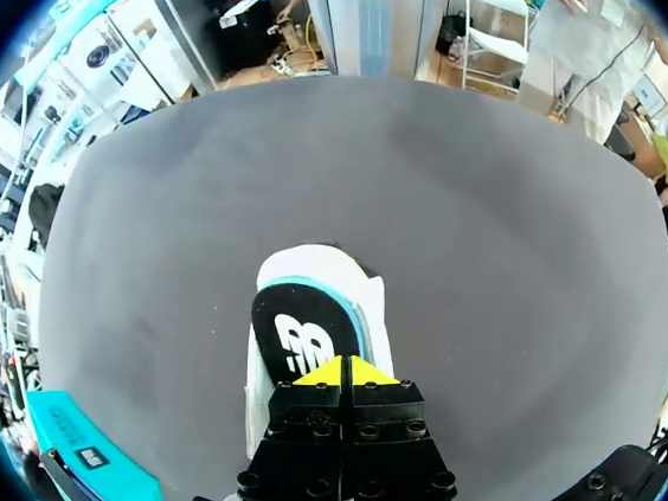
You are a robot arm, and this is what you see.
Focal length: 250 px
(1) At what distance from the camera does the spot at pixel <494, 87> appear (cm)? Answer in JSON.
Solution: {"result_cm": 122.1}
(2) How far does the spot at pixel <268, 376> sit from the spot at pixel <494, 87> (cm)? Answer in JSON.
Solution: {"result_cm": 202.2}
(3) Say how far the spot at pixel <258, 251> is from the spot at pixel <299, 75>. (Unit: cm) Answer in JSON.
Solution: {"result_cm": 107.2}
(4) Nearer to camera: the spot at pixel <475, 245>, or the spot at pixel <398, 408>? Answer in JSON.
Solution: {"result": "spot at pixel <398, 408>"}
